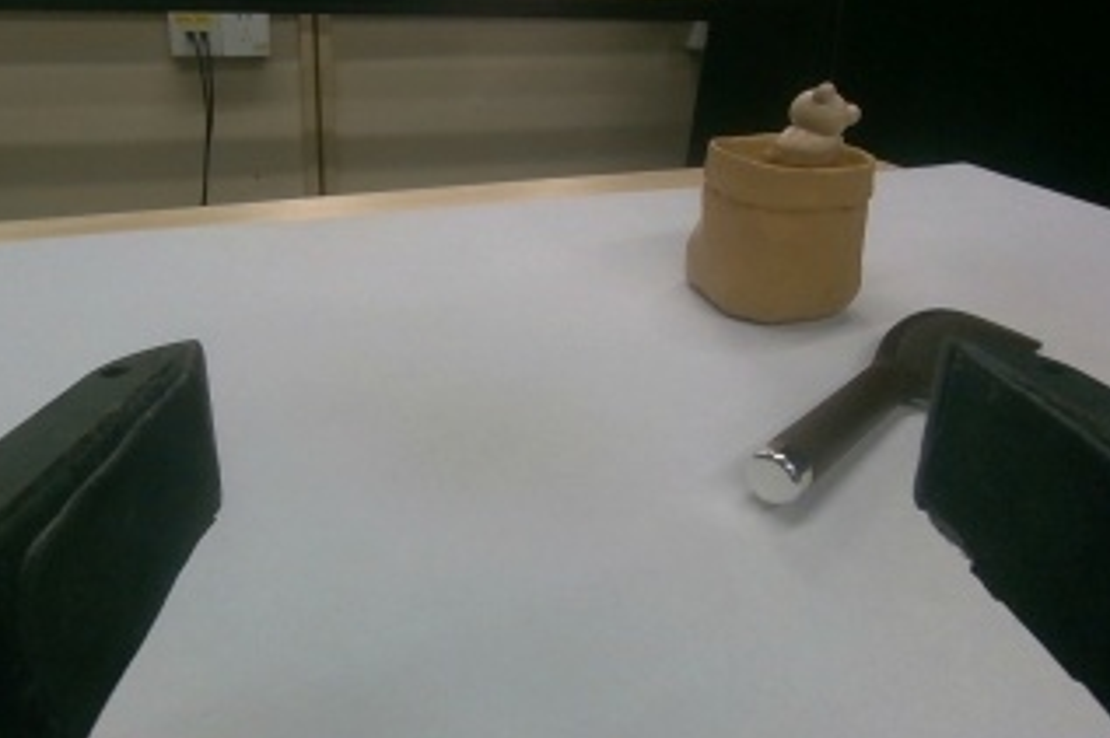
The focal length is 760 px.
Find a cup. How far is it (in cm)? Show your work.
Location: (779, 225)
Edge pixels: (701, 220), (864, 242)
Size in pixels = sqrt((864 - 701)^2 + (242 - 220)^2) = 164 px
Actual size: about 7.7 cm
Distance = focal length * actual size / size in pixels = 760 * 7.7 / 164 = 35.7 cm
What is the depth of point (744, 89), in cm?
147.7
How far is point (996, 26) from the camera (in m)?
0.970
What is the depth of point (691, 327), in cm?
36.3
